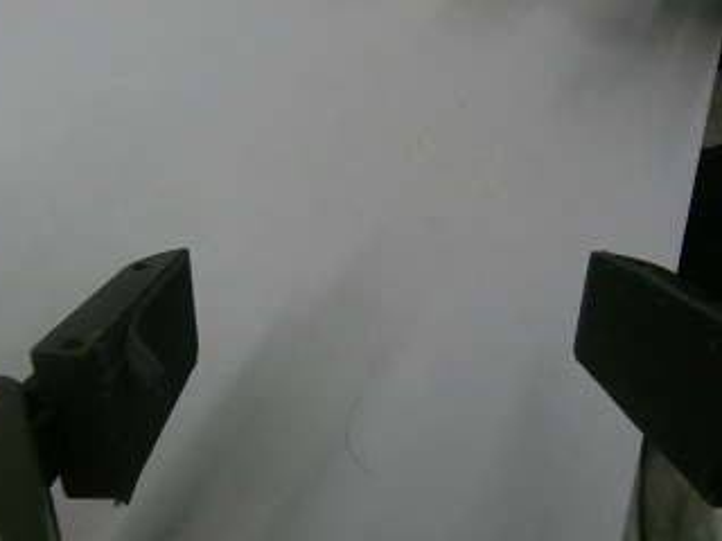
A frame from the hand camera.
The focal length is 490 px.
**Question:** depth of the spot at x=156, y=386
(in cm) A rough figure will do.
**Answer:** About 8 cm from the camera.

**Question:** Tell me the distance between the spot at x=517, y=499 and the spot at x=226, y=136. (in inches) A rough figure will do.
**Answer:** I'd say 6 in.

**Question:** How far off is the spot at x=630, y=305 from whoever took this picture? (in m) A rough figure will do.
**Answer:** 0.09 m from the camera.

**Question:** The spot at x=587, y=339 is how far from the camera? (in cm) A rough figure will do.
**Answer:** Roughly 10 cm from the viewpoint.

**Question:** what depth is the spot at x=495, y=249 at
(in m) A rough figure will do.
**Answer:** 0.18 m.

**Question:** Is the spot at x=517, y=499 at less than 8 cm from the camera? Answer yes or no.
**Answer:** no

